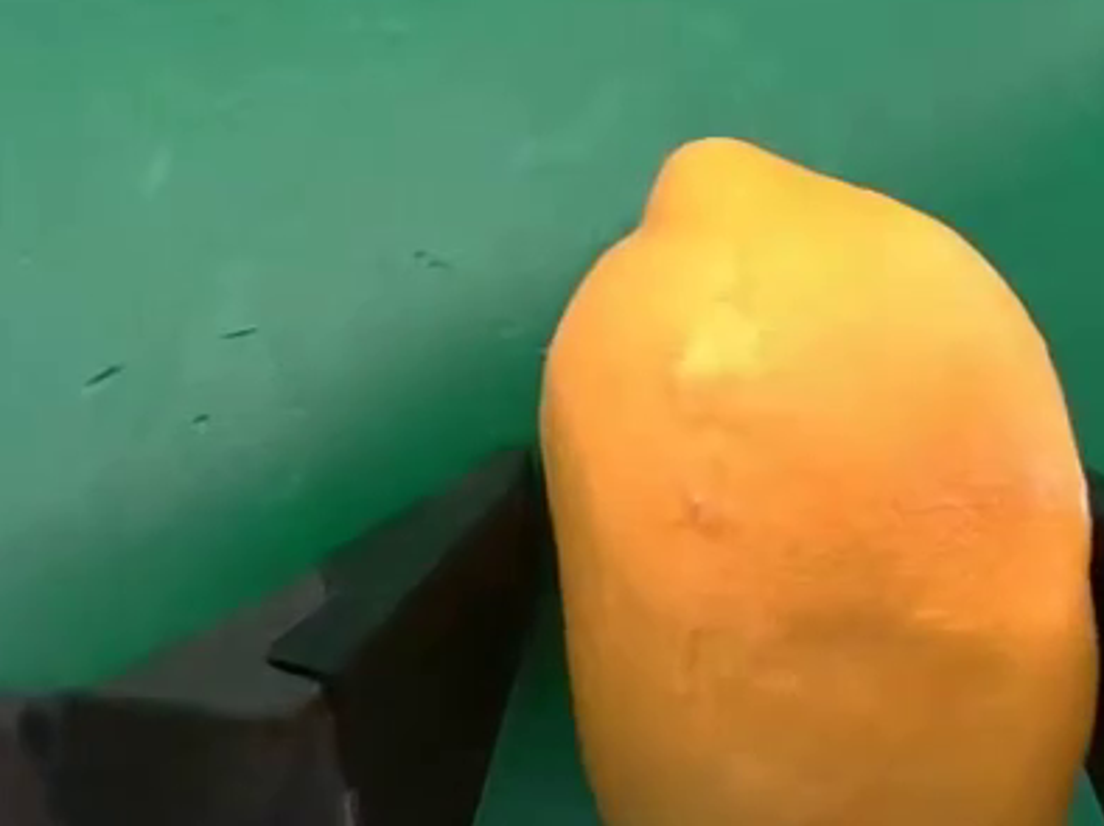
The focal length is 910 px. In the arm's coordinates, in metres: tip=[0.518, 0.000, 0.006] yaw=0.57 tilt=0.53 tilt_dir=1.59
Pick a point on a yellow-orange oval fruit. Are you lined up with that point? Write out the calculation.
Yellow-orange oval fruit: pixel (819, 497)
Going straight down, the gripper lands at: (755, 495)
Offset right in the picture ≈ -0.009 m, ignoring height (the point only appears right of the landing spot because of the viewpoint)
Offset up in the picture ≈ 0.003 m
Picture right, in the arm's axes = (cos(yaw), sin(yaw)) = (cos(0.57), sin(0.57)) = (0.842, 0.540)
Picture up, in the arm's axes = (-sin(yaw), cos(yaw)) = (-0.540, 0.842)
Move = offset right × picture right + offset up × picture up = -0.009 × (0.842, 0.540) + 0.003 × (-0.540, 0.842) = (-0.009, -0.002) m
New position = tip + move = (0.518, 0.000) + (-0.009, -0.002) = (0.509, -0.002) m
Distance to move = √((-0.009)² + (-0.002)²) = 0.009 m
Lined up (within 0.02 m)? 0.009 < 0.02, so yes
